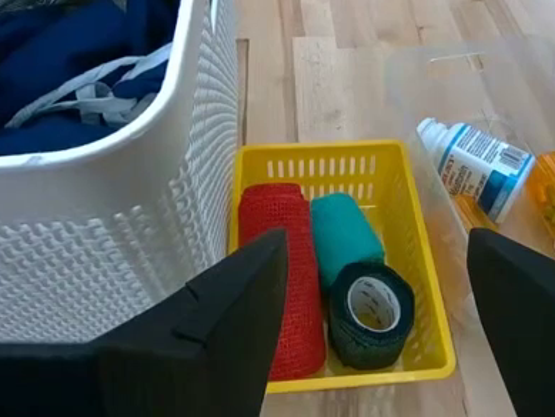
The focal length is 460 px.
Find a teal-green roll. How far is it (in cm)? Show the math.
Pixel: (343, 234)
Edge pixels: (316, 244), (375, 235)
Size in pixels = sqrt((375 - 316)^2 + (244 - 235)^2) = 60 px
True size ≈ 3.8 cm
Depth = focal length * true size / size in pixels = 460 * 3.8 / 60 = 29.1 cm
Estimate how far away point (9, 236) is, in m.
0.119
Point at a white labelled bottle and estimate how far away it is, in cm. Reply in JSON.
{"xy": [478, 167], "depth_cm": 32.6}
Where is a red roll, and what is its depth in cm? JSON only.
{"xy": [301, 307], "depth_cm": 25.4}
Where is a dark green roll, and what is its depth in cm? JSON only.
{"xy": [370, 310], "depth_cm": 26.4}
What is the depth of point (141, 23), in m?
0.293
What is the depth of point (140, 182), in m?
0.114
